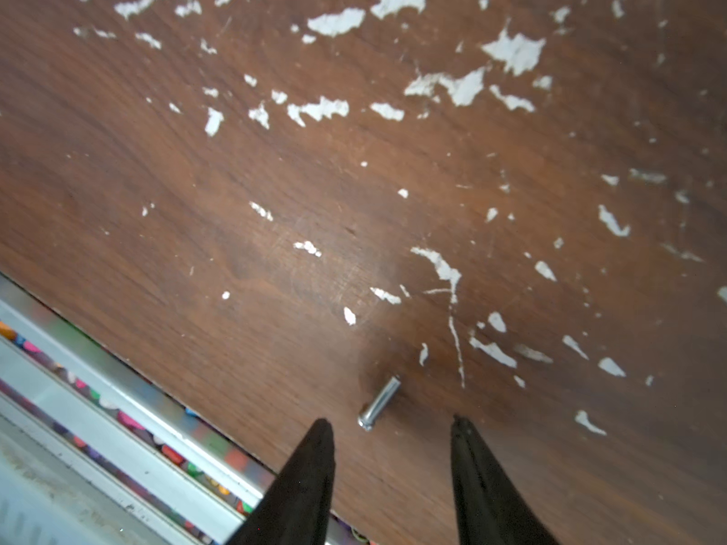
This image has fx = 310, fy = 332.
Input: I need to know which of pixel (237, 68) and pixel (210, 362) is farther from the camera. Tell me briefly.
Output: My answer is pixel (210, 362).
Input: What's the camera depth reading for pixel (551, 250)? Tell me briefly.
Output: It's 9.3 centimetres away.
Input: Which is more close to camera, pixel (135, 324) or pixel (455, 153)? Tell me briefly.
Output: pixel (455, 153)
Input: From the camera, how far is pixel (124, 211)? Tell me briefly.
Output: Estimated at 13.2 centimetres.
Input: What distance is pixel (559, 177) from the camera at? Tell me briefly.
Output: The camera is 8.9 centimetres from pixel (559, 177).
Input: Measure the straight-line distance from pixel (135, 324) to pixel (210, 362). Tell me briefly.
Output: Best guess: 3.8 centimetres.
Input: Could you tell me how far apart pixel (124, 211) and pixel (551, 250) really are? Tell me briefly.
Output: Around 16.2 centimetres.
